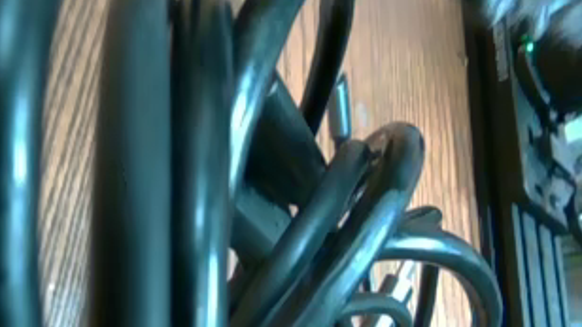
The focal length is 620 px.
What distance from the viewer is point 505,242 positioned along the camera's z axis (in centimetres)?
36.1

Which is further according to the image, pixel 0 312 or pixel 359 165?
pixel 359 165

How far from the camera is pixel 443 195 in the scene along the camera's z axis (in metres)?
0.351

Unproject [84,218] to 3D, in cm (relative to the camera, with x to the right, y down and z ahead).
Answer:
(-6.1, 1.6, 17.5)

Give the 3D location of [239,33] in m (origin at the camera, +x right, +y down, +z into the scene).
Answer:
(-0.007, -0.017, 0.081)

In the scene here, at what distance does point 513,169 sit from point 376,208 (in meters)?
0.303

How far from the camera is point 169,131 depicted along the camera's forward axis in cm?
6.5

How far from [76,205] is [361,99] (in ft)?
0.583

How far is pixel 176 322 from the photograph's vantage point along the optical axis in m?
0.059

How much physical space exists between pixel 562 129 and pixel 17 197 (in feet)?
1.348

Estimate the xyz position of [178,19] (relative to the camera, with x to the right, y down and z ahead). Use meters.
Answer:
(-0.014, -0.017, 0.074)

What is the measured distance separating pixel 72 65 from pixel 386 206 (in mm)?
130

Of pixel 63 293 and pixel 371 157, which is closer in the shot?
pixel 371 157

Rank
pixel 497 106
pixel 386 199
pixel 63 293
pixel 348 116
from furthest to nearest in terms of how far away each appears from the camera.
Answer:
pixel 497 106 → pixel 348 116 → pixel 63 293 → pixel 386 199

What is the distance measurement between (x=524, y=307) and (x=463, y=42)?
181mm

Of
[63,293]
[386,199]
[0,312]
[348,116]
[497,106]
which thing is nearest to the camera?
[0,312]

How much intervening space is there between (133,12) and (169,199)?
0.023 m

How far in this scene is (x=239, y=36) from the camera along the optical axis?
81 millimetres

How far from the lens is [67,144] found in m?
0.179

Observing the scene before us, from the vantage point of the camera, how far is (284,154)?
107 millimetres

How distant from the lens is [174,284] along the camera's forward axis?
6.0 cm

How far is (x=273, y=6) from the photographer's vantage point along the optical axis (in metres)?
0.085
